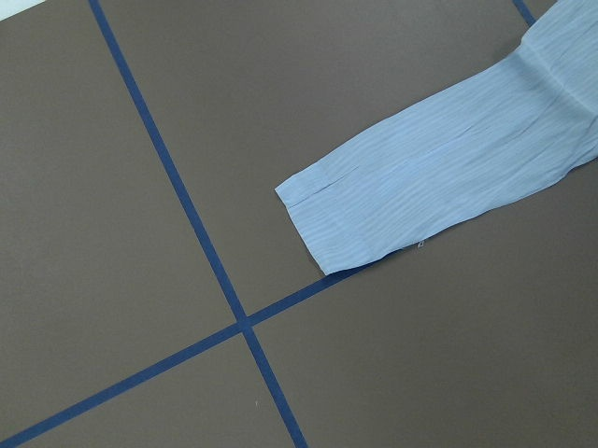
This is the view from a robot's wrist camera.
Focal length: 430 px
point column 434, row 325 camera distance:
15.8 inches
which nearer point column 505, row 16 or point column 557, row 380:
point column 557, row 380
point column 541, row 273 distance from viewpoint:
16.0 inches
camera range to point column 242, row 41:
17.7 inches
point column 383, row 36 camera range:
17.7 inches
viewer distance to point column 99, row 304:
16.0 inches
